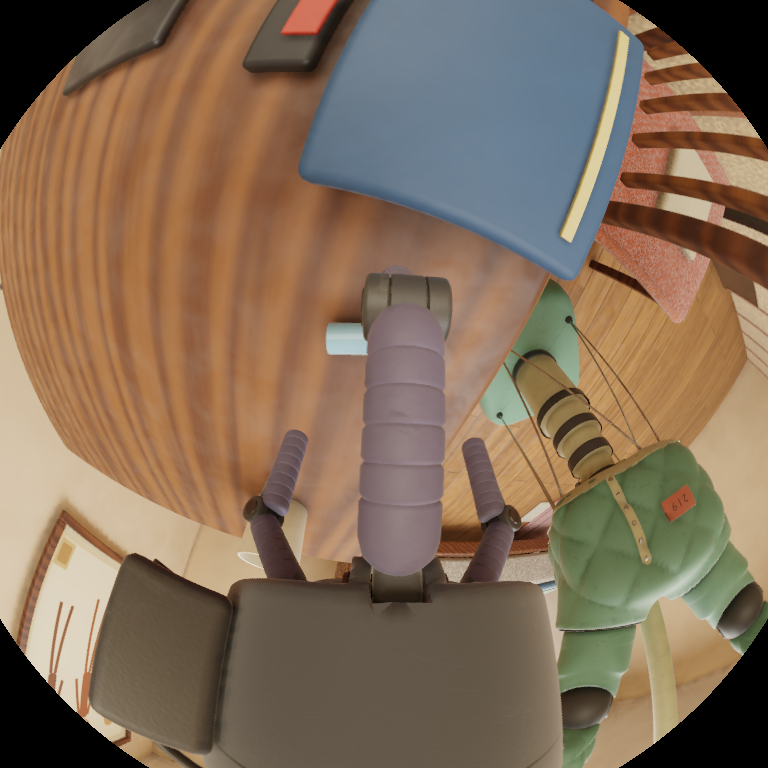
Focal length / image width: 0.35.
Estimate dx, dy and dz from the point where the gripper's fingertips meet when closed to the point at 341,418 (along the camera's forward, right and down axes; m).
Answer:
(0.116, -0.041, 0.023)

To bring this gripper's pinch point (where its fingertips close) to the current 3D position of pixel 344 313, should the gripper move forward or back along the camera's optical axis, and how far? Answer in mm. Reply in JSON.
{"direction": "forward", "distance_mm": 56}

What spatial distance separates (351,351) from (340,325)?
19mm

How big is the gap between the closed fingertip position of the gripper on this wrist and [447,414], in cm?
12.6

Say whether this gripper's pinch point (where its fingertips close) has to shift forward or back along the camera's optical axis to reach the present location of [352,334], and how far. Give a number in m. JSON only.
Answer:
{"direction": "forward", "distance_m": 0.045}

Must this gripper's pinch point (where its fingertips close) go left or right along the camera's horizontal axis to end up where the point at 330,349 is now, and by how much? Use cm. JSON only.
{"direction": "left", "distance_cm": 3.8}

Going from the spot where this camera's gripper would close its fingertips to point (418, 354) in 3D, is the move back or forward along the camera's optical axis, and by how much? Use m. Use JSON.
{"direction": "back", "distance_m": 0.090}

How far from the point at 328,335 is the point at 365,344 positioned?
26 mm

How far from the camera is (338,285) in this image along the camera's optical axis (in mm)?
175

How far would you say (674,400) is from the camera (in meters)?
1.199

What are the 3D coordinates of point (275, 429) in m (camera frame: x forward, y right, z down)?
(0.258, -0.110, 0.046)

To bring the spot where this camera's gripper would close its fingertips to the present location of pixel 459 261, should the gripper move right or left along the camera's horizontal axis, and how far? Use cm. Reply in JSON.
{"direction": "right", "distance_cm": 4.8}

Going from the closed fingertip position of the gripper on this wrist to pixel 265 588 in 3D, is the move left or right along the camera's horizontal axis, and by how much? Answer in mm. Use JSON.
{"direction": "left", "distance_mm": 22}

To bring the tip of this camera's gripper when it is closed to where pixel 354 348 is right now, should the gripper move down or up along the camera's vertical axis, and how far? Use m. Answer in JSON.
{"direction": "up", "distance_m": 0.032}

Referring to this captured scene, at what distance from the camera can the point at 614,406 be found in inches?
47.92

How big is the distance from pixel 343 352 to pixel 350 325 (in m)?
0.019

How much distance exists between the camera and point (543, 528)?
215.9 cm

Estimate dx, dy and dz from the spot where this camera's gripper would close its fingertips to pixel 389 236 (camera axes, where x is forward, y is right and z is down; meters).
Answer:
(0.024, 0.001, -0.102)

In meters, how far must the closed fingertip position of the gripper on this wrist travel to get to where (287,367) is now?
0.119

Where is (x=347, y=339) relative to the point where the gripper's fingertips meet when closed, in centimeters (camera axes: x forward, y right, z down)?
(4.6, -2.6, -3.8)
